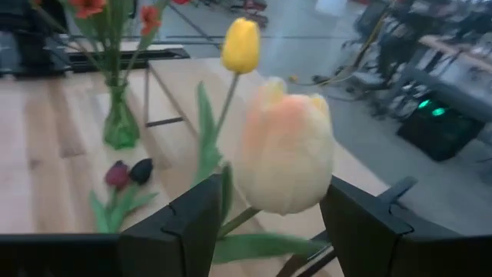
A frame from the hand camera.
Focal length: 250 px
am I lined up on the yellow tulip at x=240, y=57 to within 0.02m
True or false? false
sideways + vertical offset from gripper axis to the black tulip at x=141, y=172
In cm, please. 18.3cm left / 13.7cm down
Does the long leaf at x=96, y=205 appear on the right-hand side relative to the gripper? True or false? false
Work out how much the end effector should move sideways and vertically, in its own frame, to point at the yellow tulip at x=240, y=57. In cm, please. 1.7cm left / 4.5cm up
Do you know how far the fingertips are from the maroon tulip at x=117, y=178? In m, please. approx. 0.353m
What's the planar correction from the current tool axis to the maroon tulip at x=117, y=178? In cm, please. 21.4cm left / 13.7cm down
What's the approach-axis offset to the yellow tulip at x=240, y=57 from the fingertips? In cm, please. approx. 16.8cm
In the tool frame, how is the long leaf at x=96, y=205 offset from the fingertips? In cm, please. 23.4cm left / 16.4cm down / 21.3cm forward
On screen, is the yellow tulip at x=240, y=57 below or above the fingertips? above
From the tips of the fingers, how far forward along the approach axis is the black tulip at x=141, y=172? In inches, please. approx. 10.4in
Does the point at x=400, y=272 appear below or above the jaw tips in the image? below
